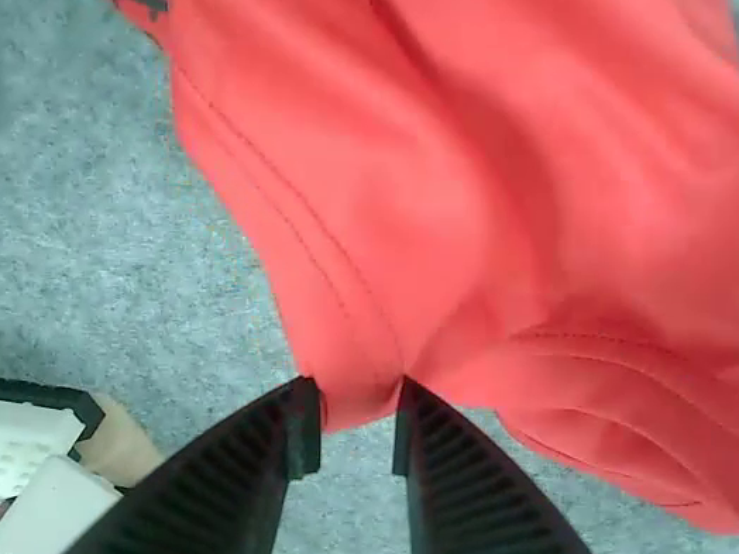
- range to the spot at x=663, y=123: 15.1 cm
- range to the spot at x=244, y=488: 9.9 cm
- range to the spot at x=539, y=154: 15.9 cm
